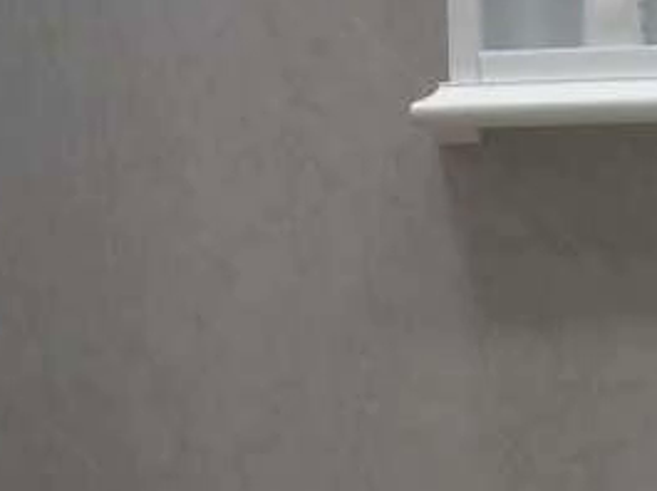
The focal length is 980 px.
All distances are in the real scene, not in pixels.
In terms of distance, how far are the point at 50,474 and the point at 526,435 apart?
354mm

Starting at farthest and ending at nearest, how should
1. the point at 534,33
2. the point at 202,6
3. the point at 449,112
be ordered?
1. the point at 202,6
2. the point at 534,33
3. the point at 449,112

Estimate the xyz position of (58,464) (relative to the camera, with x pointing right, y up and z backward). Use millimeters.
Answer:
(-198, -164, -745)

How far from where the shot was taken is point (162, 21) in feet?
2.370

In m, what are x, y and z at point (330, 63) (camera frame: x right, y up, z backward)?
(0.004, 0.122, -0.697)

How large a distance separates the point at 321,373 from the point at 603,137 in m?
0.255

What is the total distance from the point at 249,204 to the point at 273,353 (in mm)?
106

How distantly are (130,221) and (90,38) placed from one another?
0.128 meters

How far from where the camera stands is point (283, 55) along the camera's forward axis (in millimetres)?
704

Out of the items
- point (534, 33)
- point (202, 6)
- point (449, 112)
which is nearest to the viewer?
point (449, 112)

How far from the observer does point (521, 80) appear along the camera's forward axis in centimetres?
57.1

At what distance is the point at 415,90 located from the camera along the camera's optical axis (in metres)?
0.686

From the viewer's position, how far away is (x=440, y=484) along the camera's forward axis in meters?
0.682

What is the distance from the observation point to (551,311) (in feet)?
2.177

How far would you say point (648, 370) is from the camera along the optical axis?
64.9 cm

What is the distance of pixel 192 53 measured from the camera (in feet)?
2.355

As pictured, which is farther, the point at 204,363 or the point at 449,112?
the point at 204,363

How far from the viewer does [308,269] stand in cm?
70.2

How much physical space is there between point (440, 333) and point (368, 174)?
0.394 ft

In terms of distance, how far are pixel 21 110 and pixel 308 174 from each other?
0.209m

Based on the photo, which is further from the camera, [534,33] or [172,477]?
[172,477]

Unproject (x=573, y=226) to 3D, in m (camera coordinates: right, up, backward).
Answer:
(0.167, 0.013, -0.660)

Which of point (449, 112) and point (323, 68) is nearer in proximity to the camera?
point (449, 112)
